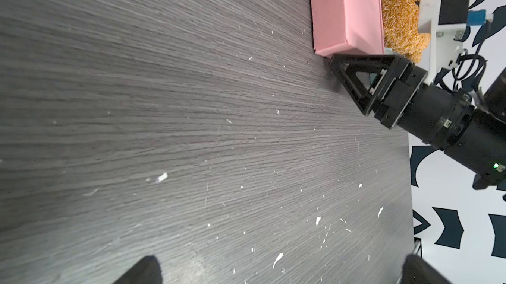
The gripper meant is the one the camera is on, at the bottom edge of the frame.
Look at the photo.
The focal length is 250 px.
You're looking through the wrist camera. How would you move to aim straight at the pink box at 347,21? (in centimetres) right: 8.0 / up: 6.2
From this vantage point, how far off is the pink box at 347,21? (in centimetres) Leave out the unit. 27.9
